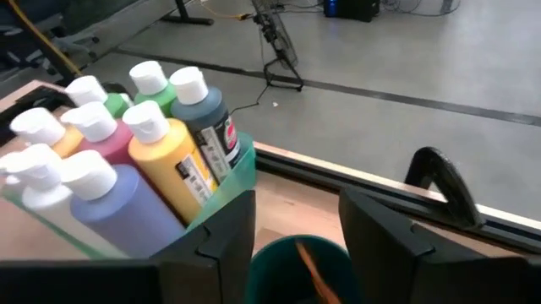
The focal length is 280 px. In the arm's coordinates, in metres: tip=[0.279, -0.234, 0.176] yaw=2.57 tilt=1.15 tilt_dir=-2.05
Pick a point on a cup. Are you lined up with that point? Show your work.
Cup: at (292, 271)
Spot straight below the gripper: (325, 294)
Error right in the image ≈ -0.022 m
Error up in the image ≈ 0.016 m
Image right, in the arm's axes = (cos(yaw), sin(yaw)) = (cos(2.57), sin(2.57)) = (-0.841, 0.541)
Image up, in the arm's axes = (-sin(yaw), cos(yaw)) = (-0.541, -0.841)
Move = error right × image right + error up × image up = -0.022 × (-0.841, 0.541) + 0.016 × (-0.541, -0.841) = (0.010, -0.025) m
Goal = tip + move = (0.279, -0.234) + (0.010, -0.025) = (0.289, -0.259) m
Length of the move = √(0.010² + (-0.025)²) = 0.027 m
Lined up (within 0.02 m)? 0.027 ≥ 0.02, so no
